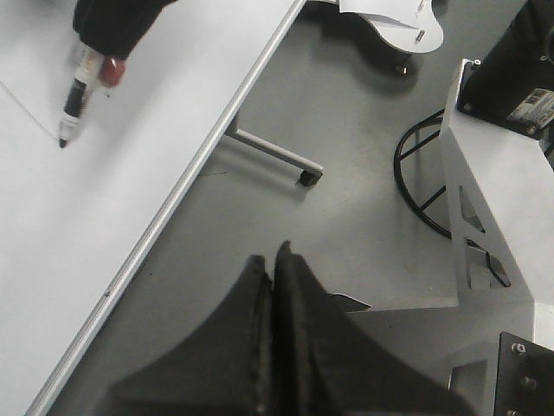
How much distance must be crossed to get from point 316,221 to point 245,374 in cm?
116.8

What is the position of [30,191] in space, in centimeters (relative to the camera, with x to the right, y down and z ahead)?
(-18.3, 0.2, 31.7)

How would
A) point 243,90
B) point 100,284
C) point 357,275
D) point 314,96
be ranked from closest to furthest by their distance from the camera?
point 100,284, point 243,90, point 357,275, point 314,96

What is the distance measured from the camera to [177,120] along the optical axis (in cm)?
43.9

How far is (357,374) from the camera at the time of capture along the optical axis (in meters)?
0.066

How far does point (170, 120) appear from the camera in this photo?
16.92 inches

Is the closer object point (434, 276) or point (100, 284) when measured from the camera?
point (100, 284)

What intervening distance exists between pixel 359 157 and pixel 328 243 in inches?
13.12

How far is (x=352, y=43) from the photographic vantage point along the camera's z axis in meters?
1.627

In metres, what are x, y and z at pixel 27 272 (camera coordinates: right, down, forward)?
(-0.188, 0.063, 0.322)

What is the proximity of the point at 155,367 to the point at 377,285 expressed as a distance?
3.798ft

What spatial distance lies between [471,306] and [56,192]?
0.498 metres

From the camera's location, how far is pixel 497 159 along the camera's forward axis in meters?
0.461

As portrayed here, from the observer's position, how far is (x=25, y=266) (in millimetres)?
320

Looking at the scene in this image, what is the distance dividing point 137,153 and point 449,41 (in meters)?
1.686

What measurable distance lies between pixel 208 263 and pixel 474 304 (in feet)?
2.331

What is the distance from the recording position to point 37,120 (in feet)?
1.035

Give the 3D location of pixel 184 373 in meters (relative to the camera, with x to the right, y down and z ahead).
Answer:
(-0.014, 0.027, 0.063)

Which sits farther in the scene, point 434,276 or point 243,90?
point 434,276

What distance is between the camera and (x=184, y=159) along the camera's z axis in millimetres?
458

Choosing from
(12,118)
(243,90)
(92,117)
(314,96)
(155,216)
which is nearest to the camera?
(12,118)

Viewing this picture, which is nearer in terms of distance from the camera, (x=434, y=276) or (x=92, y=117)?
(x=92, y=117)

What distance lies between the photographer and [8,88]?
0.296 m
